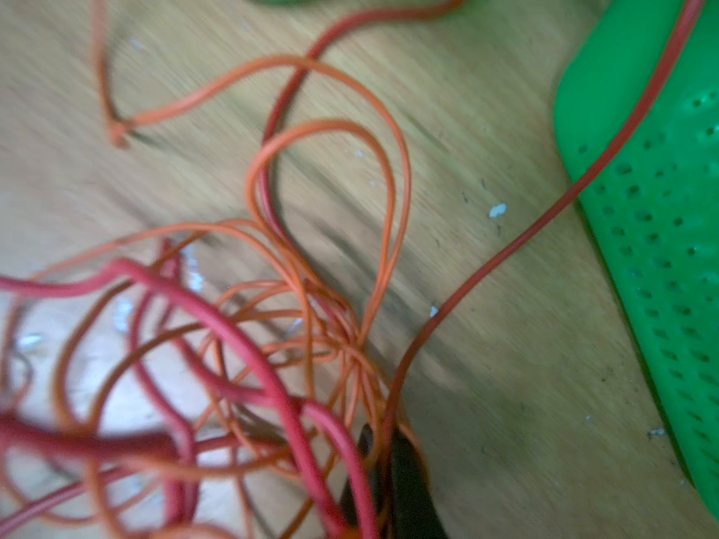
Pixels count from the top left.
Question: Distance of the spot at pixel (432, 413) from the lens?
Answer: 10.8 centimeters

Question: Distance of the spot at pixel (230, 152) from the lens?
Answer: 10.5 centimeters

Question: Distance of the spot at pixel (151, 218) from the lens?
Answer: 10.2 centimeters

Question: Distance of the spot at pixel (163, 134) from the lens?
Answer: 10.3 centimeters

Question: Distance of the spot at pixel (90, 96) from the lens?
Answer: 10.1 centimeters

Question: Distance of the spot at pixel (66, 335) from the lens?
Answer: 9.7 centimeters

